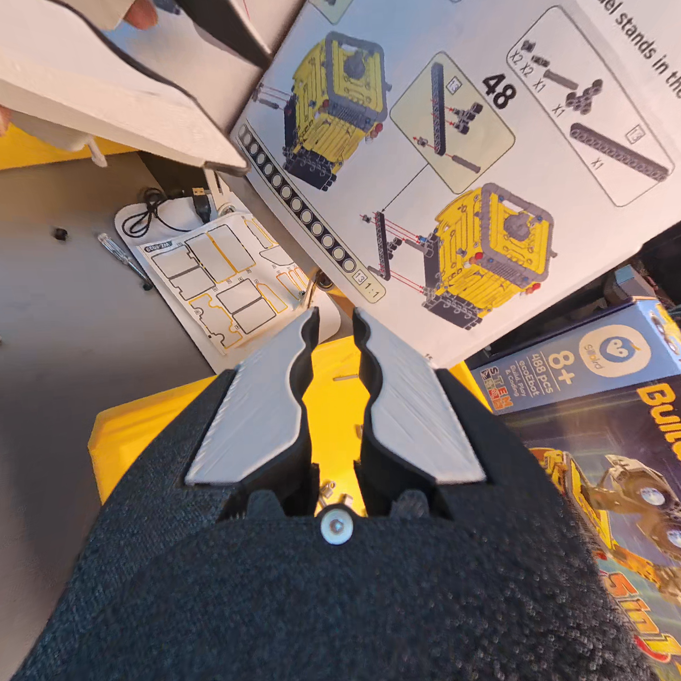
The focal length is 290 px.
Looking at this photo, what's the depth of pixel <120, 470> (cm)? Number only. Answer: 18.1
In terms of distance from the camera, by what margin does the grey table at <51, 311> exceed pixel <651, 156> (cm)? Number only. Answer: 13.2
Need depth of pixel <86, 183> from the camera. I need it in cm. Number only. Answer: 29.1
